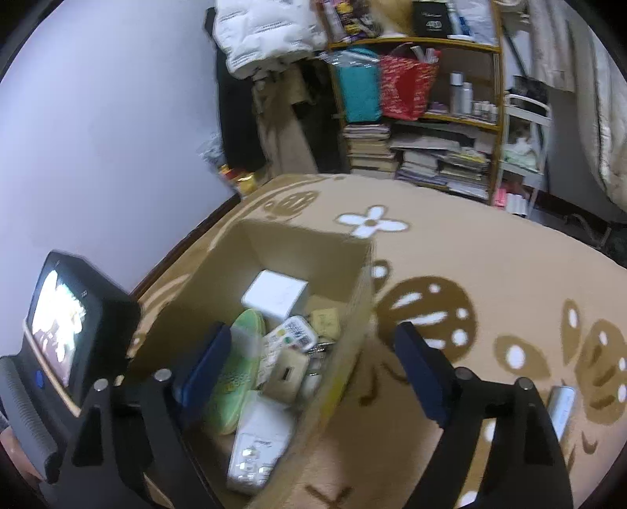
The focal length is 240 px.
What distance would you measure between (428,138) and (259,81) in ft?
2.459

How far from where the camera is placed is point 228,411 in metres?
0.179

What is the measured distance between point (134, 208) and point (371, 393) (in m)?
1.156

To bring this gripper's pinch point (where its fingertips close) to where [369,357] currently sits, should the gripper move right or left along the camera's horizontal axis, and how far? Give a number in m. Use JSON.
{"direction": "right", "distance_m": 0.056}

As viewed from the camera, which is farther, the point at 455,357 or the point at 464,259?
the point at 464,259

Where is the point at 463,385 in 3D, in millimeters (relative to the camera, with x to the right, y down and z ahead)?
(51, 43, 63)

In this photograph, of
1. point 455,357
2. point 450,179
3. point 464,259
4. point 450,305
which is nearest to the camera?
point 455,357

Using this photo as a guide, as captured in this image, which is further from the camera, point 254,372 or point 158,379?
point 254,372

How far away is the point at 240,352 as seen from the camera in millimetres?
222

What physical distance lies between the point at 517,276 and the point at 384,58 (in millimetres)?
837

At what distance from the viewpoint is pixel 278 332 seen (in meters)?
0.238

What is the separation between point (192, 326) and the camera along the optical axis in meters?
0.206

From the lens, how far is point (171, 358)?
0.184m

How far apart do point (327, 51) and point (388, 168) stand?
590 millimetres

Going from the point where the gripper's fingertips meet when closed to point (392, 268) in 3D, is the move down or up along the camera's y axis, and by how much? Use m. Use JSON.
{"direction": "up", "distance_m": 0.025}

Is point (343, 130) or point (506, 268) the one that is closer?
point (506, 268)

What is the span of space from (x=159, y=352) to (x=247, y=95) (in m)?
1.005

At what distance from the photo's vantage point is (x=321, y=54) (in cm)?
68.1

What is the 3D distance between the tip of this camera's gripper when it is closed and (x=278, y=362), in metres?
0.062

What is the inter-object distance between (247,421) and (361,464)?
0.365ft

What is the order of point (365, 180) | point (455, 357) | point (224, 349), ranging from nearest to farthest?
1. point (224, 349)
2. point (455, 357)
3. point (365, 180)

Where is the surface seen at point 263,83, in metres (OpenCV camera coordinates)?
(-0.206, -0.722, 0.783)

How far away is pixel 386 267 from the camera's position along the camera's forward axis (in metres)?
0.299

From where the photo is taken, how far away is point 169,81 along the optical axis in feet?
2.413

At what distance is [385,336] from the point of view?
241mm

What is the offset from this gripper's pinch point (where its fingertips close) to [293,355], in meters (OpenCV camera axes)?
(-0.016, 0.037, 0.044)

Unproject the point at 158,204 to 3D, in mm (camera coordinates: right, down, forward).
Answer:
(-743, -262, 965)
